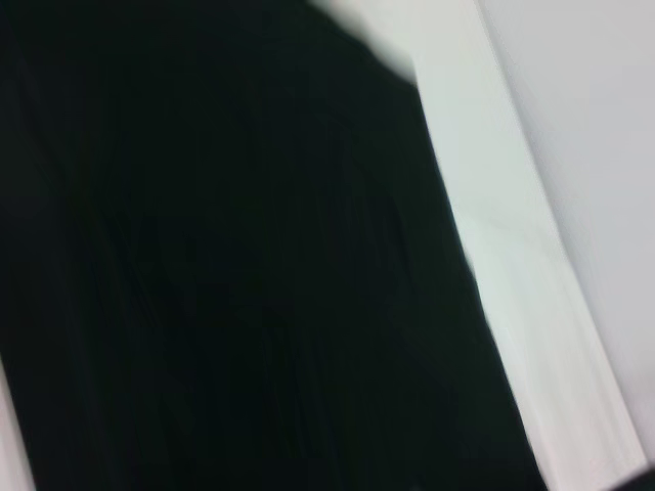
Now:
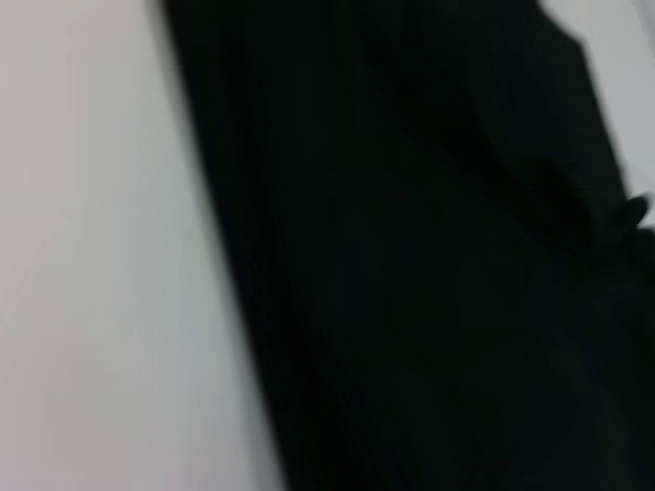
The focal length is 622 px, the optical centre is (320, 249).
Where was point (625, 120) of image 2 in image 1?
[444, 135]
